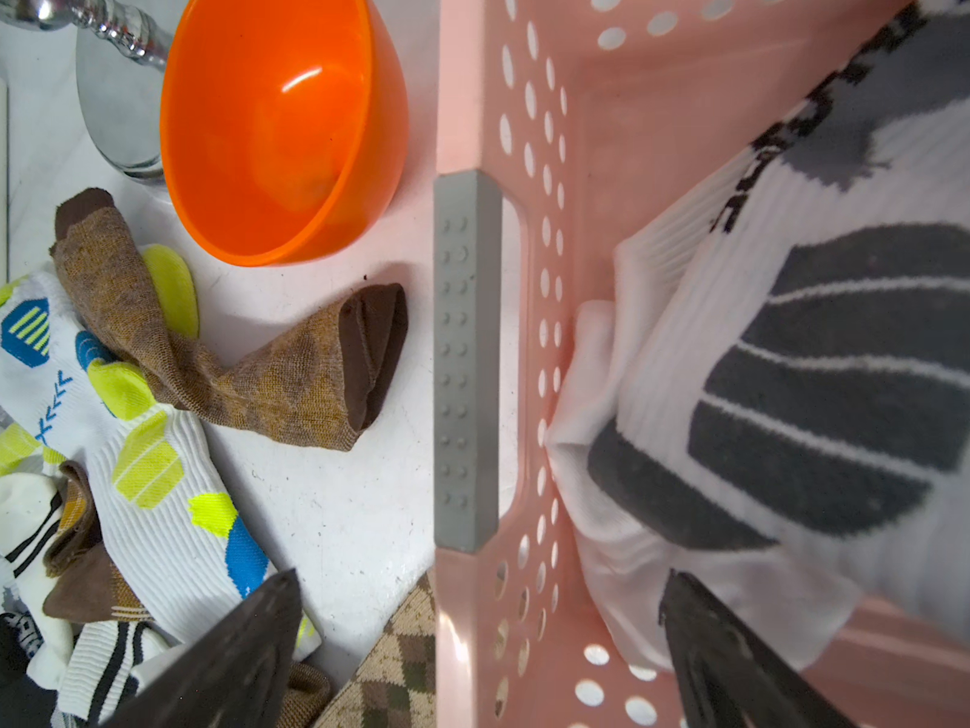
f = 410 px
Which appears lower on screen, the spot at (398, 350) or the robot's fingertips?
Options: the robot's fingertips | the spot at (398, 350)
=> the robot's fingertips
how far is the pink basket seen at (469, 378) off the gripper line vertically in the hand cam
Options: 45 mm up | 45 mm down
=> 45 mm up
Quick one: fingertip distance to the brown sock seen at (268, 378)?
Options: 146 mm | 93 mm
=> 146 mm
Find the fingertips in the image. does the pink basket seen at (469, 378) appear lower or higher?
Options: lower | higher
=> higher
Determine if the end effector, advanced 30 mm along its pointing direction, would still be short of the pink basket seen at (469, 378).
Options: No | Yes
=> No
